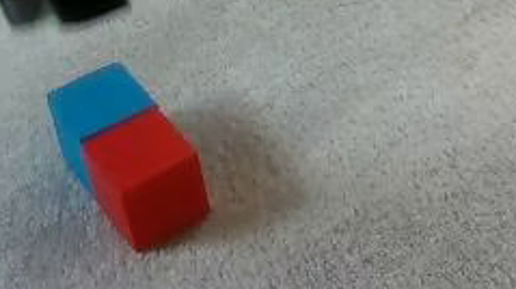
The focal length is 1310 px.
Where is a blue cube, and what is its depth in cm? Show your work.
Pixel: (102, 98)
Edges: (60, 149), (132, 78)
Span in the image = √((132 - 60)² + (149 - 78)²) = 101 px
True span ≈ 4.8 cm
Distance from the camera = focal length × true span / span in the image = 1310 × 4.8 / 101 = 62.3 cm
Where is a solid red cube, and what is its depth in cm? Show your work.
Pixel: (145, 167)
Edges: (120, 123), (175, 233)
Span in the image = √((175 - 120)² + (233 - 123)²) = 123 px
True span ≈ 5.5 cm
Distance from the camera = focal length × true span / span in the image = 1310 × 5.5 / 123 = 58.6 cm
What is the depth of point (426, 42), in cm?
66.9
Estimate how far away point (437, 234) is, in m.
0.569
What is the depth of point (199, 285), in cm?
56.4
